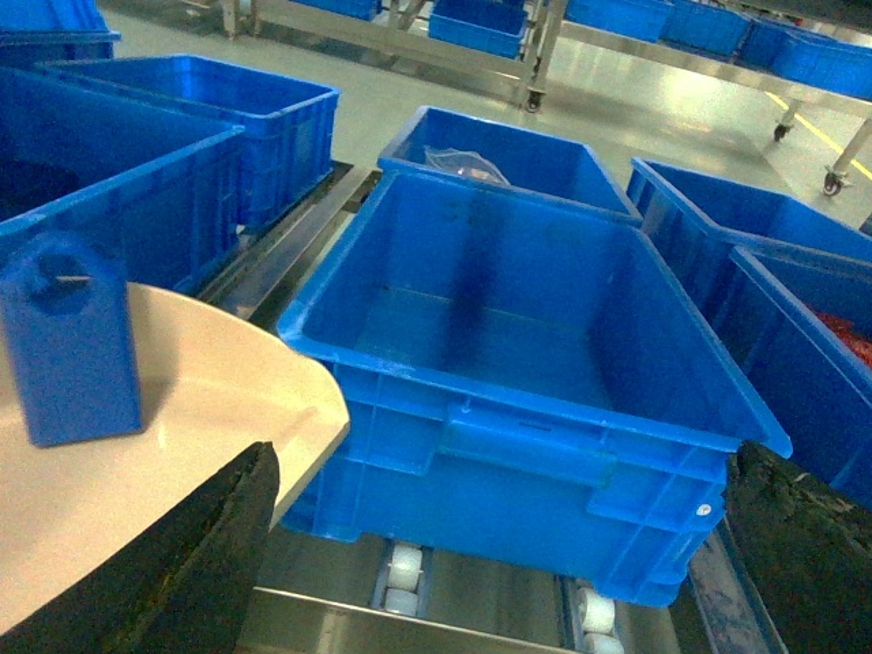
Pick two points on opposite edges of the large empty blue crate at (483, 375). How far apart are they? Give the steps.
Actual size ≈ 31.2 cm
Endpoints: (279, 333), (786, 439)
Size in pixels = sqrt((786 - 279)^2 + (439 - 333)^2) = 518 px
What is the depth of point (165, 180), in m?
0.524
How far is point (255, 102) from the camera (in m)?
1.020
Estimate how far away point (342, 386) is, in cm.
32.0
